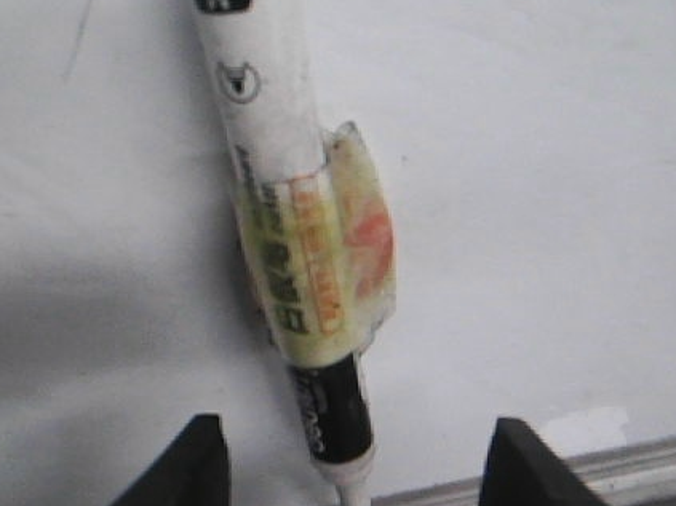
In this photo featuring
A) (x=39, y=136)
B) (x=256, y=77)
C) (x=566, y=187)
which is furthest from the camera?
(x=566, y=187)

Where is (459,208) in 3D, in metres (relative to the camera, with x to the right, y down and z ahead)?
(0.025, -0.009, 0.163)

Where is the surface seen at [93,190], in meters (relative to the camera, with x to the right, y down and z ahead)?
(-0.046, -0.012, 0.150)

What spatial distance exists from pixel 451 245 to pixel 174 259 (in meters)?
0.058

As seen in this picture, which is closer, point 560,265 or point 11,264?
point 11,264

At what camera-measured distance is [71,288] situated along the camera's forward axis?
0.159 m

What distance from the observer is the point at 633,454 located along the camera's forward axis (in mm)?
209

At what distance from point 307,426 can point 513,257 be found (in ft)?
0.188

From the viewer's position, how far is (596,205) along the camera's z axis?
169 mm

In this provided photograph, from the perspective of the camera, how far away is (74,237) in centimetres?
15.4

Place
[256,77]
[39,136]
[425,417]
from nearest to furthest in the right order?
[256,77] < [39,136] < [425,417]

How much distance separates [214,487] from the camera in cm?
10.1

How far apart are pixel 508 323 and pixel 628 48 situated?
6.5cm

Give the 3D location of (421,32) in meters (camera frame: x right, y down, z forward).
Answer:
(0.015, -0.040, 0.143)

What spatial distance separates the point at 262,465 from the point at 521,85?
10.7 cm

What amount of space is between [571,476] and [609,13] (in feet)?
0.303

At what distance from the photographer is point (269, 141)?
12.1cm

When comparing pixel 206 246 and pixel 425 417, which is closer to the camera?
pixel 206 246

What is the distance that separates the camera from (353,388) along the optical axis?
0.155 meters

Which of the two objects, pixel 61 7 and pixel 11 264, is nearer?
pixel 61 7

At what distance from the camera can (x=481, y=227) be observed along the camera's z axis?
0.166m

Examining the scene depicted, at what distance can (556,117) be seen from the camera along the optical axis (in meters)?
0.157

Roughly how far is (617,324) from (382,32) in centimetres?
9.3
